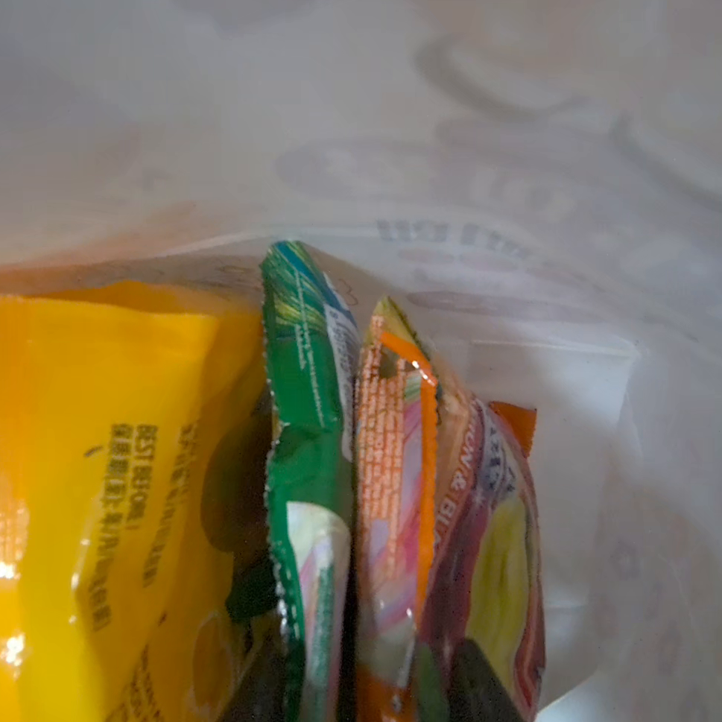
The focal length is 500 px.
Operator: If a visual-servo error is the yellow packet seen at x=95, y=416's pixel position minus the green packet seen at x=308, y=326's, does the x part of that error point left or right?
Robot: left
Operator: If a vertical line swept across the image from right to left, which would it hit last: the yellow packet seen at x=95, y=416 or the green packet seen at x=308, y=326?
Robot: the yellow packet
